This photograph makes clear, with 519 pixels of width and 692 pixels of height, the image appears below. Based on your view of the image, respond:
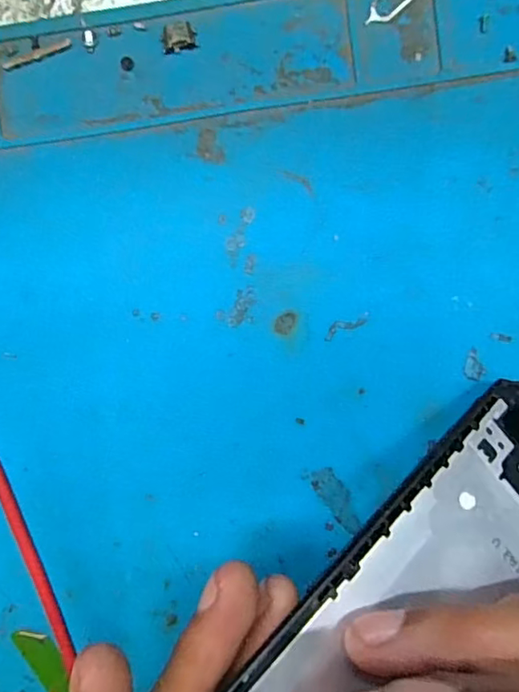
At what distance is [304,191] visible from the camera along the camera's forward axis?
0.520 feet

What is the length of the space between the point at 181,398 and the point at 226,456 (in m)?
0.022

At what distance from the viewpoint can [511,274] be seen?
16.0 cm

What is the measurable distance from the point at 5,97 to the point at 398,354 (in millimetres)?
134

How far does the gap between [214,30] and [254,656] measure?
0.160m

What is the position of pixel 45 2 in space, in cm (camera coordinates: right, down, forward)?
(-6.1, -9.7, 15.8)

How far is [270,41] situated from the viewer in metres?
0.158

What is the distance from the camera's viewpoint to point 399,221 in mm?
159

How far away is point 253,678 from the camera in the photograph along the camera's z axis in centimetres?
11.0

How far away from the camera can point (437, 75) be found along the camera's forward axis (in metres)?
0.159

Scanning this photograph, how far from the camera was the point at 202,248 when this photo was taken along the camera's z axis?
159 mm

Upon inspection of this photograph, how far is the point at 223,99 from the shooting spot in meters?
0.157

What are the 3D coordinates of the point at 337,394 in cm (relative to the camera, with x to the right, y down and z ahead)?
(2.2, 1.4, 15.9)

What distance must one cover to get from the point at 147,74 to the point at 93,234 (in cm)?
4.7

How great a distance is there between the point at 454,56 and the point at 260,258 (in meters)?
0.077

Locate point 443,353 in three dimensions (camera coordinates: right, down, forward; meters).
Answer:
(0.052, 0.002, 0.159)

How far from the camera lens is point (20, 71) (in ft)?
0.515

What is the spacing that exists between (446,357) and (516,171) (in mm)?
55
